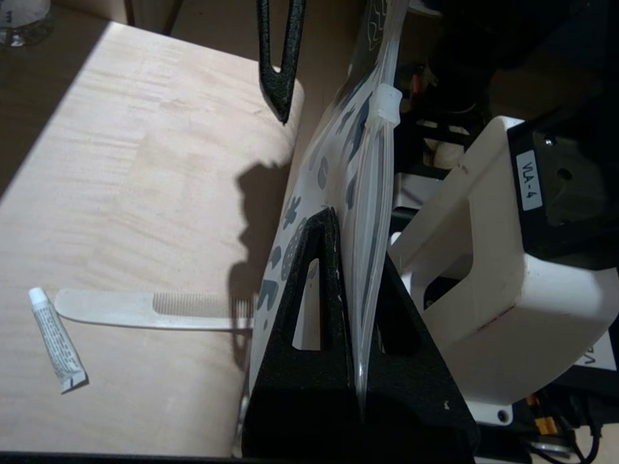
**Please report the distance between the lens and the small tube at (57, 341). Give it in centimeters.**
26 centimeters from the camera.

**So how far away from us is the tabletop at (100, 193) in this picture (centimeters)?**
I'd estimate 33 centimeters.

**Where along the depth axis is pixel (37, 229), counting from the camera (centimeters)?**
It's roughly 30 centimeters from the lens.

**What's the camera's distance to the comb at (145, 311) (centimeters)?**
Its depth is about 29 centimeters.

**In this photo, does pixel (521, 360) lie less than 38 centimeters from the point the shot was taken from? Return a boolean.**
true

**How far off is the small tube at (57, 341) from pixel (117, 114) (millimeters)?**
Approximately 203 millimeters.

